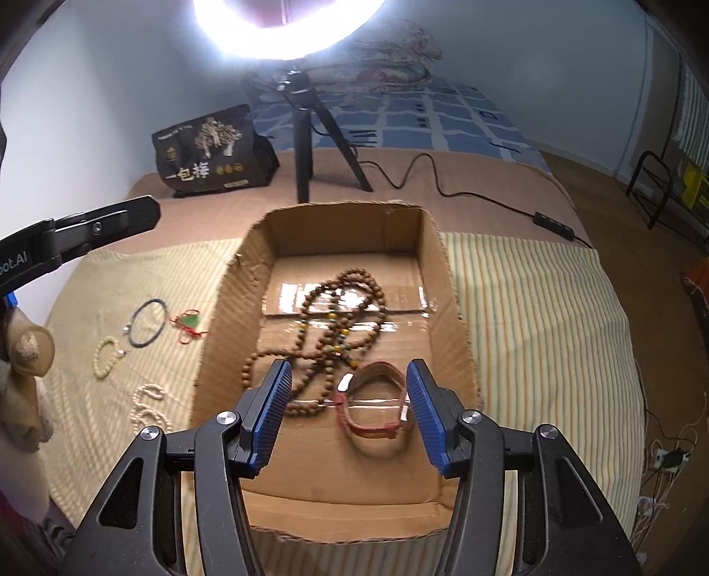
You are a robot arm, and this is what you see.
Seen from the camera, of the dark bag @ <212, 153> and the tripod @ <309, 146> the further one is the dark bag.
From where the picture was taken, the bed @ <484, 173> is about 39 cm away.
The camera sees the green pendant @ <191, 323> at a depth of 26 cm.
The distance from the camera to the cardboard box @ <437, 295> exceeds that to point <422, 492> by 6 cm.
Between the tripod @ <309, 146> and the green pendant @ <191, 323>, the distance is 25 cm.
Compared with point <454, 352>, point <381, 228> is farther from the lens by 9 cm.
